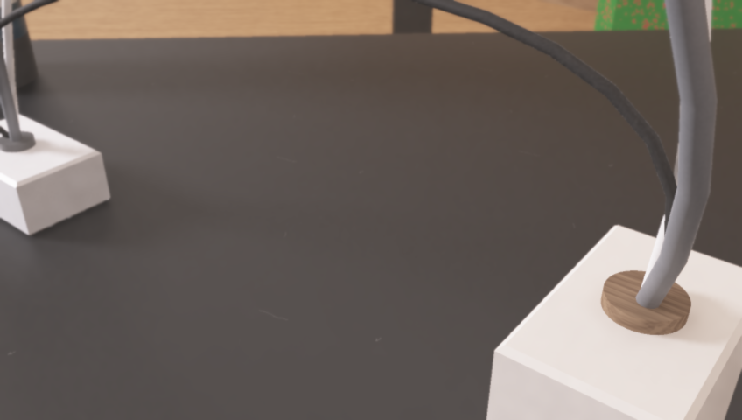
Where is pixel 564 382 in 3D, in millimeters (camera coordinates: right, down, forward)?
(52, 47, 200)

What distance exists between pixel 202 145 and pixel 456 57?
0.281 meters

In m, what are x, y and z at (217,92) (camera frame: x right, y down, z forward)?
(-0.130, -0.100, 0.631)

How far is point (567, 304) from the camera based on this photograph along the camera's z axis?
0.743 ft

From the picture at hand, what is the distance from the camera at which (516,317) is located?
374mm

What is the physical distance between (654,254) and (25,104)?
0.545 meters

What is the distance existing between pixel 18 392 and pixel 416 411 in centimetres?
17.5

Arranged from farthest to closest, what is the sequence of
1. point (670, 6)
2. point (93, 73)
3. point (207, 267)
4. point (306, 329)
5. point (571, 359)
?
point (93, 73) > point (207, 267) > point (306, 329) > point (571, 359) > point (670, 6)

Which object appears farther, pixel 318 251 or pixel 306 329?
pixel 318 251

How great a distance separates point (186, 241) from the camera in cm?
43.3

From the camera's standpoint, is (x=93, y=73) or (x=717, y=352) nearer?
(x=717, y=352)

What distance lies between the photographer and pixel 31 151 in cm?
45.3

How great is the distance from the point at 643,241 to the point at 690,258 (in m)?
0.016

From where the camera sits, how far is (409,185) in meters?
0.492

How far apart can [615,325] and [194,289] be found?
24.1 centimetres

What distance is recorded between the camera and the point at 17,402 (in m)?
0.323

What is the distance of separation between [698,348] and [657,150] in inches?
2.26

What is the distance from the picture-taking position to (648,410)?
0.189m

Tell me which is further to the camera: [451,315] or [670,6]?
[451,315]

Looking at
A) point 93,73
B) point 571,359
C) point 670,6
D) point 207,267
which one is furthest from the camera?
point 93,73

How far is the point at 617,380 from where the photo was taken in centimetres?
19.8

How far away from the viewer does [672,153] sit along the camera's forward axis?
0.532m

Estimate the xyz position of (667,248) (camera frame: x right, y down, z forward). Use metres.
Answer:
(0.075, 0.010, 0.189)
